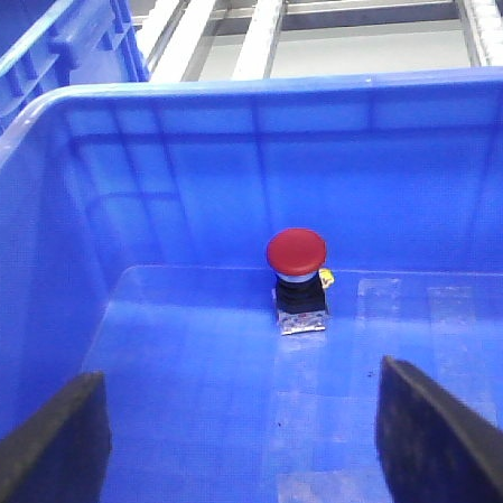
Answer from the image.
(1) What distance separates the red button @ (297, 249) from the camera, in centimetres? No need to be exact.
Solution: about 34 cm
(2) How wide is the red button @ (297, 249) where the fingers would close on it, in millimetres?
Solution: about 36 mm
